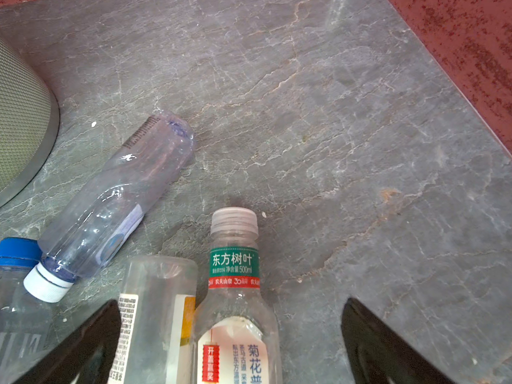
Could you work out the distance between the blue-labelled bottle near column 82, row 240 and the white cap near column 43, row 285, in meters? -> roughly 0.046 m
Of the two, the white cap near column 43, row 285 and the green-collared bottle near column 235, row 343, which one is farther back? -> the white cap
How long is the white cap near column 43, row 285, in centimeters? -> roughly 3.2 cm
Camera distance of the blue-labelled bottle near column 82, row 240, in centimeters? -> roughly 18.8 cm
